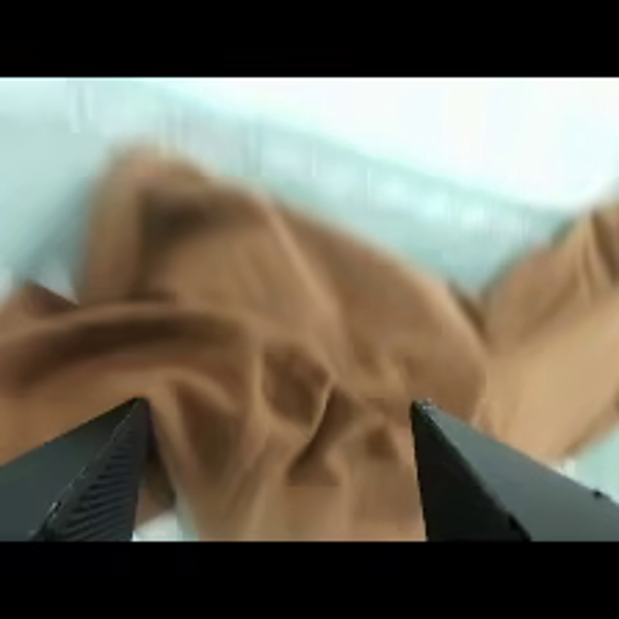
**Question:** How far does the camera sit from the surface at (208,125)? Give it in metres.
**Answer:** 0.260

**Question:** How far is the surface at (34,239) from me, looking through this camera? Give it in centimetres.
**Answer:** 22.2

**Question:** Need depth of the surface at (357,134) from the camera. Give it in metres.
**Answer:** 0.309

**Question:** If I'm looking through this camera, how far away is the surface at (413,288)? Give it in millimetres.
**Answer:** 339

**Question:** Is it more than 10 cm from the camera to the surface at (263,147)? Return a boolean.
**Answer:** True

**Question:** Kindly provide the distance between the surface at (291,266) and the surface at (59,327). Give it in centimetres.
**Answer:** 10.5

